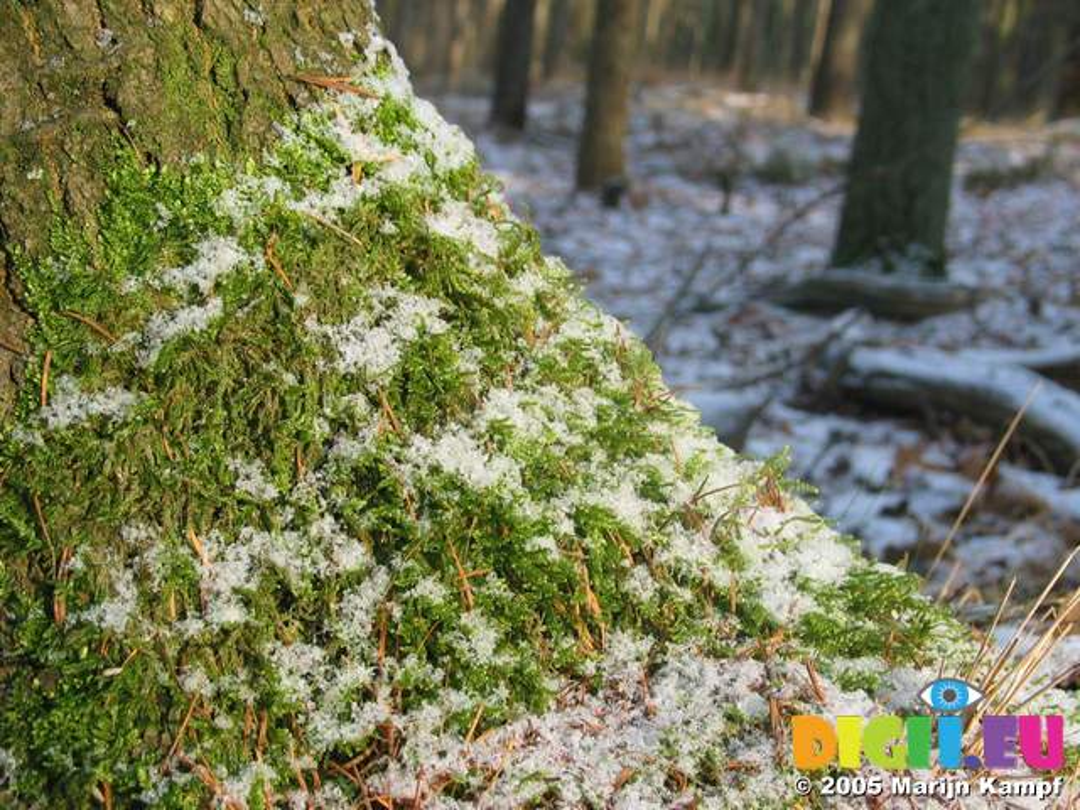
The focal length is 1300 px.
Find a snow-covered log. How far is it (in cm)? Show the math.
Pixel: (878, 294)
Edges: (775, 292), (984, 297)
Size in the image = sqrt((984 - 775)^2 + (297 - 292)^2) = 209 px
Real size: about 70.0 cm
Depth = focal length * real size / size in the image = 1300 * 70.0 / 209 = 435.4 cm
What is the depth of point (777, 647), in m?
1.274
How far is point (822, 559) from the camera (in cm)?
137.2
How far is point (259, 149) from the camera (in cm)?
126.6
